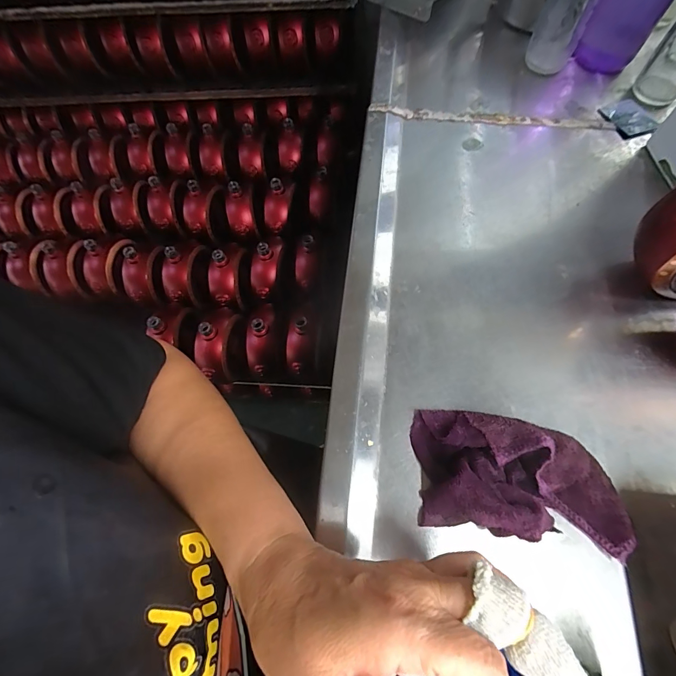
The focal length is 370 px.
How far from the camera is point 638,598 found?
0.861 ft

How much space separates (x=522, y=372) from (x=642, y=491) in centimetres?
11.9

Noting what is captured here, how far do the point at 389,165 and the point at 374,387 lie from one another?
10.18 inches

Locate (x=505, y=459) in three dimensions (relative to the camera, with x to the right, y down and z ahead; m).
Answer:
(0.124, 0.090, 0.270)

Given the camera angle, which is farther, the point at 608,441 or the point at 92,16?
the point at 92,16

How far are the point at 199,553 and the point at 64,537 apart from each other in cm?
7.9

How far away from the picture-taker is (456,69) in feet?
1.638

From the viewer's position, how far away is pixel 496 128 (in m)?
0.447

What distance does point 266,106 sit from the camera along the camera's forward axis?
897mm

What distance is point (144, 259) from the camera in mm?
754

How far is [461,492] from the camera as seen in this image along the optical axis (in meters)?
0.247

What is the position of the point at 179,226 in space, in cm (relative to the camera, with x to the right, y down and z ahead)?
(-35.4, -24.8, 81.2)

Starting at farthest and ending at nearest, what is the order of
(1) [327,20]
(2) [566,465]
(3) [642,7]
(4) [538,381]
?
(1) [327,20] > (3) [642,7] > (4) [538,381] > (2) [566,465]

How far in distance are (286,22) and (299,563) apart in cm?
91.3

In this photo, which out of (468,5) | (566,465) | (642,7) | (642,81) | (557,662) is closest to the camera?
(557,662)

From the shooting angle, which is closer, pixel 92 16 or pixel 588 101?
pixel 588 101

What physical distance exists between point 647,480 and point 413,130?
1.399ft

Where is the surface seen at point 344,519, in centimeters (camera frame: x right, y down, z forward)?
(0.5, 13.1, 26.4)

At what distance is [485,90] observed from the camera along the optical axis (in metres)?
0.465

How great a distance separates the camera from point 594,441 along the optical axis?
11.51 inches

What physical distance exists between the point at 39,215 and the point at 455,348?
3.249 ft

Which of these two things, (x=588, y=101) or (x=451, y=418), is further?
(x=588, y=101)

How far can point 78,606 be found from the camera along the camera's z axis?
0.504ft
